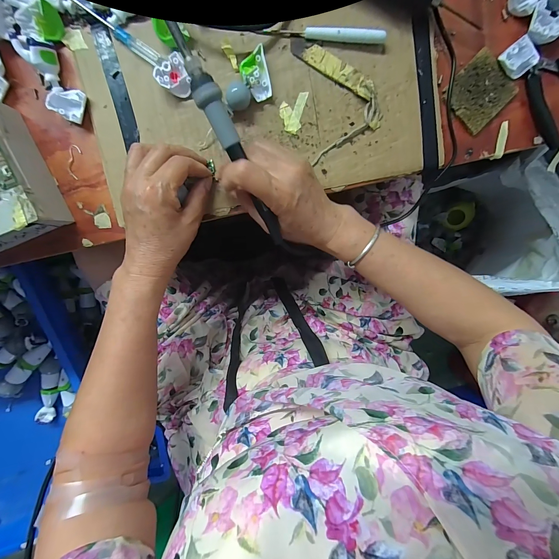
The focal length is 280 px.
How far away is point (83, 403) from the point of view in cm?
24.8

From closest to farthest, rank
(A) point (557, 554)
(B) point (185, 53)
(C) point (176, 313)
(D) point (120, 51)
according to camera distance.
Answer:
(A) point (557, 554), (B) point (185, 53), (D) point (120, 51), (C) point (176, 313)

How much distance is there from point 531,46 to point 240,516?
0.478 meters

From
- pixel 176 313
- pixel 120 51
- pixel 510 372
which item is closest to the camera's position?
pixel 510 372

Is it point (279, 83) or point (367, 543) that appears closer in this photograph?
point (367, 543)

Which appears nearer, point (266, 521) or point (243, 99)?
point (266, 521)

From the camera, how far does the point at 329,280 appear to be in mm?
435

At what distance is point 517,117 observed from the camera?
0.307 m

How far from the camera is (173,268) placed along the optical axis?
0.905ft

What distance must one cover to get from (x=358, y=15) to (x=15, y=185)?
36.9 cm

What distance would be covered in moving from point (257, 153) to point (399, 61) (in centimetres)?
19.3

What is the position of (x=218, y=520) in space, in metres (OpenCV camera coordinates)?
(-0.034, 0.135, 0.154)

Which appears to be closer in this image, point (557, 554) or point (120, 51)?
point (557, 554)

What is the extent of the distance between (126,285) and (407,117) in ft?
1.103

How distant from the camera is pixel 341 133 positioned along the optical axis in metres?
0.301

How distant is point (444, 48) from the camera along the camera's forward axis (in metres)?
0.288

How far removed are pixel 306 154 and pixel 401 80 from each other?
123mm

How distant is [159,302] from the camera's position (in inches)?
10.92

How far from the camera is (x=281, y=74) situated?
0.288 m

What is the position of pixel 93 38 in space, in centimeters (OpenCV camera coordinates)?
(-18.3, -23.7, 27.2)

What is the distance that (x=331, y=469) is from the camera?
6.56 inches

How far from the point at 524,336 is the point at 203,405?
345 millimetres

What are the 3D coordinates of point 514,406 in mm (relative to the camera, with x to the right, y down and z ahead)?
(183, 99, 215)
